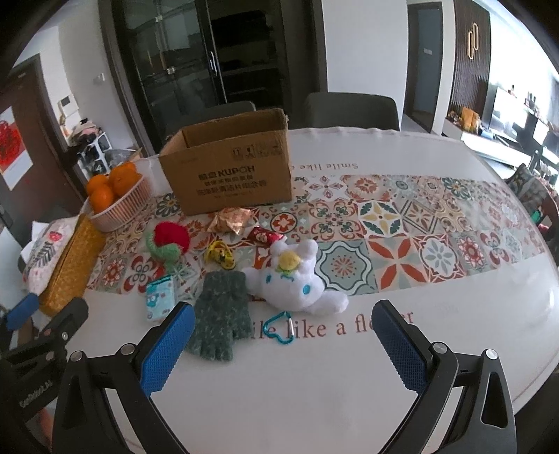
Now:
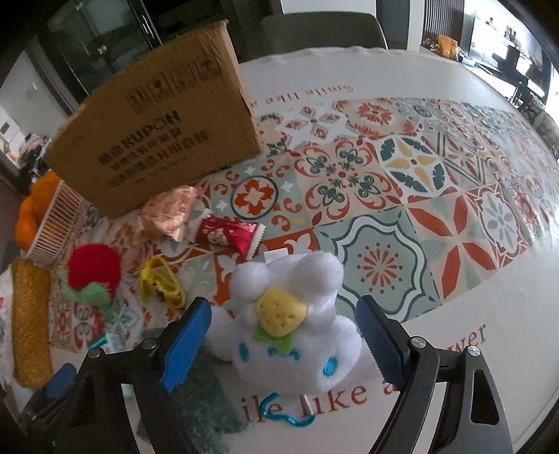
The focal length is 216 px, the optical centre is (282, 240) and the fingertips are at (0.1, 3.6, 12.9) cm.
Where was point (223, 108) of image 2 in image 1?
[278, 171]
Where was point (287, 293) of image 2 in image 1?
[294, 252]
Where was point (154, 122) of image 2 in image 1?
[240, 168]
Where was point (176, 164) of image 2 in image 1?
[243, 194]
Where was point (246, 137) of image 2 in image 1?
[286, 189]
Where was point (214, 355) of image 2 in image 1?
[247, 290]
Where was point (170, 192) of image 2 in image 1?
[237, 209]
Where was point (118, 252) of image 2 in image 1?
[188, 235]
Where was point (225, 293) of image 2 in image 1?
[258, 265]
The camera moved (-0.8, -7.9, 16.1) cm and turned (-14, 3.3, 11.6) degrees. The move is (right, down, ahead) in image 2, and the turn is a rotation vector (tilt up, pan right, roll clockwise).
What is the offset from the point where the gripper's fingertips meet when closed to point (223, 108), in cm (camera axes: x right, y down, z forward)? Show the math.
Same point in image 1: (278, 171)
Lens distortion: too large to triangulate
Depth by eye ≈ 16.4 cm
Right of the camera ≈ -5.4 cm
Down from the camera ≈ -12.1 cm
Offset = (right, down, depth) − fingertips = (-5.4, -12.1, 16.4) − (0.1, 3.6, 12.9) = (-5.5, -15.7, 3.5) cm
Between the fingers? no
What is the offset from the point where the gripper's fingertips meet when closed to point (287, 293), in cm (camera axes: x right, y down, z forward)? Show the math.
Same point in image 1: (294, 252)
Lens distortion: small
Without the rotation = (294, 252) rotated by (14, -3.3, -11.6) degrees = (278, 198)
Shift in y = 198 − 293 = -95 px
Pixels from centre = 198 − 240 = -42 px
Depth = (focal length × move down − pixels from centre × move ahead) / shift = (216 × (-7.9) − (-42) × 16.1) / (-95) = (-1706.4 − (-676.2)) / (-95) = -1030.2 / (-95) = 10.8 cm
Right of the camera = (x − centre x) × depth / focal length = (287 − 282) × 10.8 / 216 = 0.2 cm
Down from the camera = (y − centre y) × depth / focal length = (293 − 240) × 10.8 / 216 = 2.7 cm
Offset = (right, down, depth) − fingertips = (0.2, 2.7, 10.8) − (0.1, 3.6, 12.9) = (0.1, -0.9, -2.1) cm
Between the fingers? maybe
